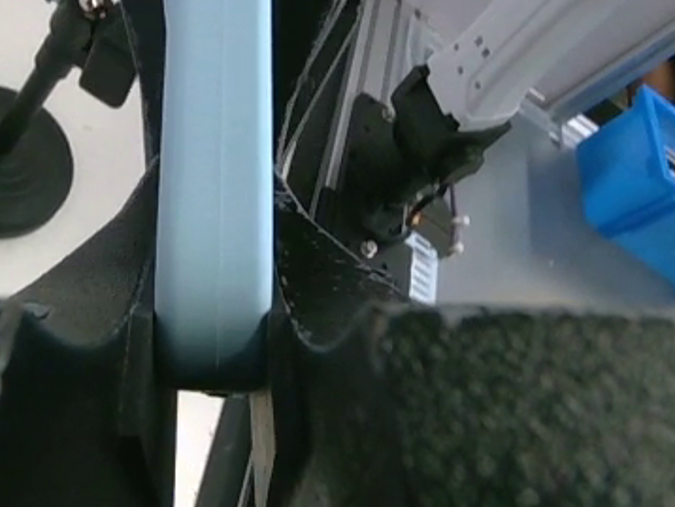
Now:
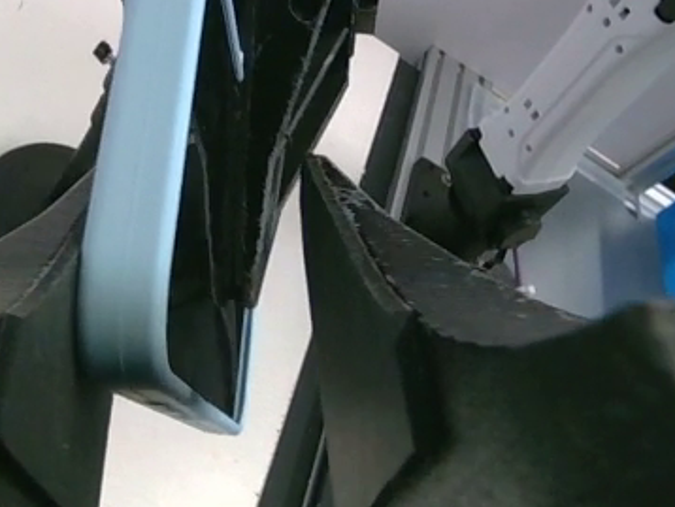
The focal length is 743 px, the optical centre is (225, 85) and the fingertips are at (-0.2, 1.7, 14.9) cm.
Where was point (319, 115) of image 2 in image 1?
[330, 58]
